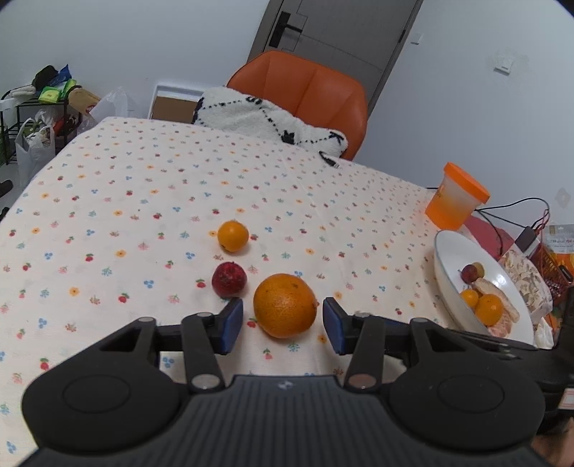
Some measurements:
Q1. What's the 3D distance the red fruit at <230, 278> to the small orange fruit at <489, 310> (centimetres)?
A1. The distance separating the red fruit at <230, 278> and the small orange fruit at <489, 310> is roughly 28.5 centimeters.

Q2. Estimate the red fruit at <230, 278>'s real width, not how big it looks in the image. (in centimetres)
A2. Width-wise, the red fruit at <230, 278> comes in at 2.5 centimeters.

Q3. Where along the depth axis is the small orange fruit at <489, 310>, counting from the camera (centimetres)?
A3. The distance between the lens and the small orange fruit at <489, 310> is 23.5 centimeters.

Q4. Distance of the red fruit at <230, 278> from the lens (centimetres)?
A4. The distance from the camera to the red fruit at <230, 278> is 17.6 centimeters.

